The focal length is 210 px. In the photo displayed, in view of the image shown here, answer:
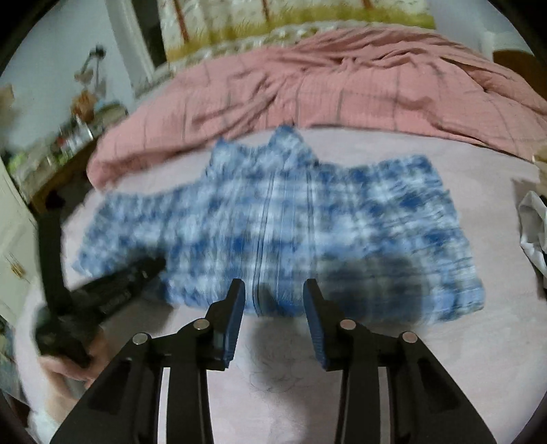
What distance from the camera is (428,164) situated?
0.188 m

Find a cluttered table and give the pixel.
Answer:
(65, 143)

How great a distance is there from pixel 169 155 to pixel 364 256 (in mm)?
561

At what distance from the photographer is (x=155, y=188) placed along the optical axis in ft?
1.370

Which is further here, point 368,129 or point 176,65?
point 176,65

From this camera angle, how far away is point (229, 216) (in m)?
0.204

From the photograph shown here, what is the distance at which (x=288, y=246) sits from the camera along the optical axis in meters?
0.173

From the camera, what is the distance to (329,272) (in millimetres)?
153

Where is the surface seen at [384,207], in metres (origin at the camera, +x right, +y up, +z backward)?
(0.114, 0.024, -0.193)

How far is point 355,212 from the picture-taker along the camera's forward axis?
0.644 feet

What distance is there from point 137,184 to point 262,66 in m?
0.479

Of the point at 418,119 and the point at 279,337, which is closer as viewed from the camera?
the point at 279,337

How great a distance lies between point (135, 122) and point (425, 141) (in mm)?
681

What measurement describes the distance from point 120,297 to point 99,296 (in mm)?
19

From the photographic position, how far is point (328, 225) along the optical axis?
189 mm

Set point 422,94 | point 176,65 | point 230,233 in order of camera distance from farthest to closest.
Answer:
point 176,65 → point 422,94 → point 230,233

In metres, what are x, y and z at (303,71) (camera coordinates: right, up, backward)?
(0.084, 0.430, -0.445)

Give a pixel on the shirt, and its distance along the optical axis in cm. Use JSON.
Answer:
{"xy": [274, 212], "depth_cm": 20.3}

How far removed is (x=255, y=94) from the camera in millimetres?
452
